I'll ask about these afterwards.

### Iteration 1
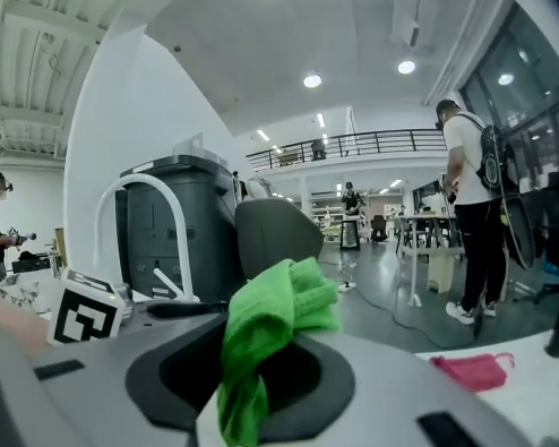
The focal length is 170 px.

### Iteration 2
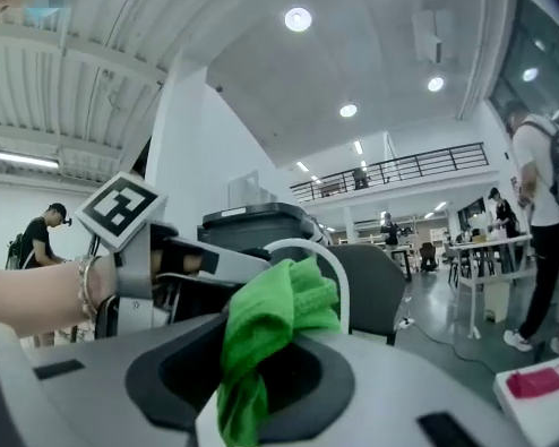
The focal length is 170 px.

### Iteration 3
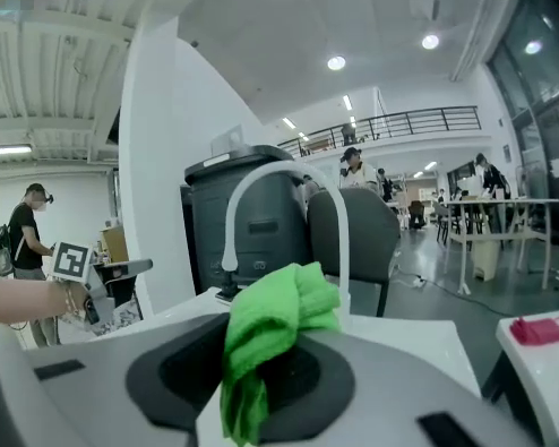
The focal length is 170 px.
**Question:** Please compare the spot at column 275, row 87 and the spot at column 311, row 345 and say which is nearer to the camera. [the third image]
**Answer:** The nearer one is the spot at column 311, row 345.

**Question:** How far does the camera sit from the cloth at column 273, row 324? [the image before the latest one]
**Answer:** About 0.08m from the camera.

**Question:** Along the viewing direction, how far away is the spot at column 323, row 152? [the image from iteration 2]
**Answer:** About 6.17m from the camera.

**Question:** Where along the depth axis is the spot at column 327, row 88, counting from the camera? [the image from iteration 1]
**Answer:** The depth is 4.49m.

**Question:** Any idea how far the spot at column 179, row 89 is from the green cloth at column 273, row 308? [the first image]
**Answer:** Roughly 3.10m in a straight line.

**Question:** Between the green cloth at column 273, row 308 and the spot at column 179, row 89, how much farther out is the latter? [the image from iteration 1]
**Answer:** Looks like 1.83m.

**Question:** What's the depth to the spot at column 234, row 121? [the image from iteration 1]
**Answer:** 5.66m from the camera.

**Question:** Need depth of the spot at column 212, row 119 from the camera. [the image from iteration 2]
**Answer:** It's roughly 2.21m from the lens.

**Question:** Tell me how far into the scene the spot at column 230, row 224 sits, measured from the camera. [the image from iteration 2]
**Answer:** About 0.80m.

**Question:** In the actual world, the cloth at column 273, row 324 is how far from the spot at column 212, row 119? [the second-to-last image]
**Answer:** The distance is about 2.84m.

